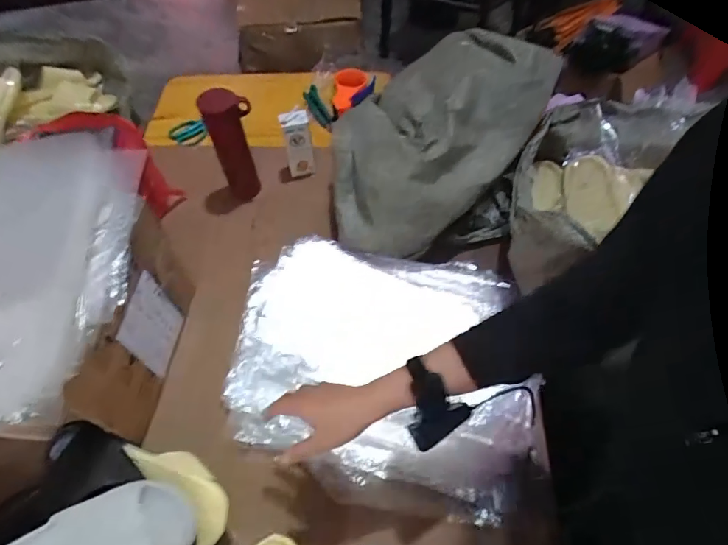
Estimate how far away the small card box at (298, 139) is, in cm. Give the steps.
Endpoints: (292, 109), (306, 176)
True size: about 13.9 cm
Size in the image = sqrt((306 - 292)^2 + (176 - 109)^2) = 68 px
Focal length: about 460 px
Depth = focal length * true size / size in the image = 460 * 13.9 / 68 = 94.0 cm
